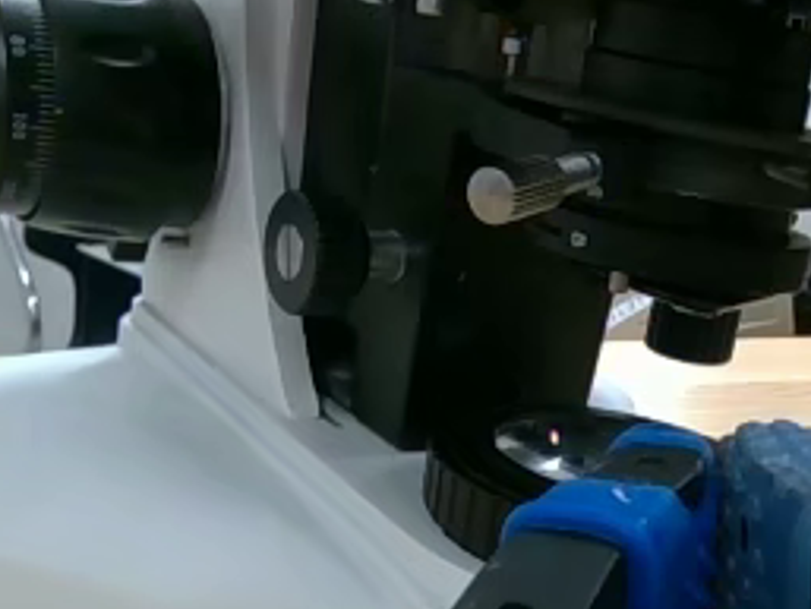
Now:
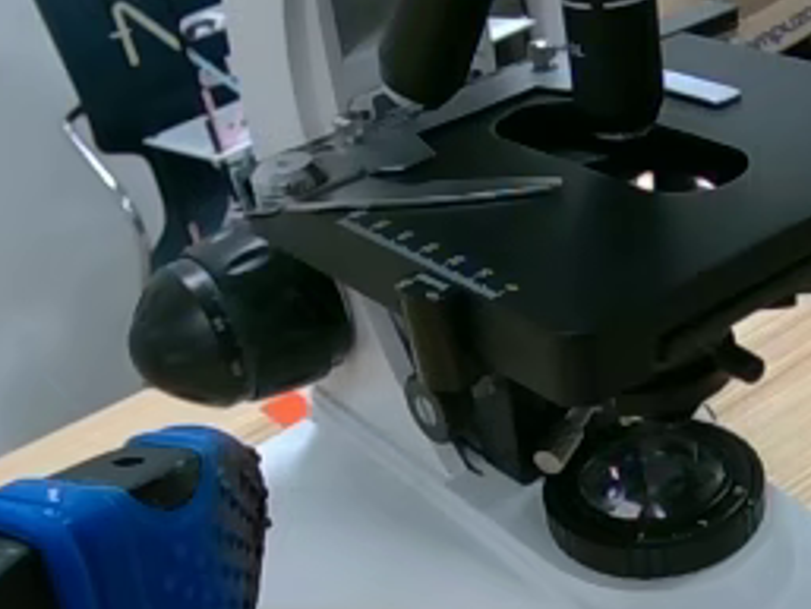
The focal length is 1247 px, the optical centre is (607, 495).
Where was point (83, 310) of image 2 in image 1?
out of view
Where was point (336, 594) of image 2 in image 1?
[44, 538]
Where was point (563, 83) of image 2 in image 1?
out of view
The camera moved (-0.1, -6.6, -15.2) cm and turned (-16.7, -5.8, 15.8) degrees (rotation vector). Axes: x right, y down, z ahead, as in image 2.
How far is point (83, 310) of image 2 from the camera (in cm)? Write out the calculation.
Same point in image 1: out of view, so can't triangulate
Depth: about 147.3 cm
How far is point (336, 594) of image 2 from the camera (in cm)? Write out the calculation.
Same point in image 1: (44, 538)
Lens distortion: small
Corrected for the turn = (44, 538) rotated by (16.7, 5.8, -15.8) degrees = (164, 311)
Shift in y = 311 - 594 = -283 px
Pixels from centre = 311 - 495 = -184 px
Depth = (focal length * move down - pixels from centre * move ahead) / shift = (1247 * (-6.6) - (-184) * (-15.2)) / (-283) = (-8230.2 - 2796.8) / (-283) = -11027 / (-283) = 39.0 cm
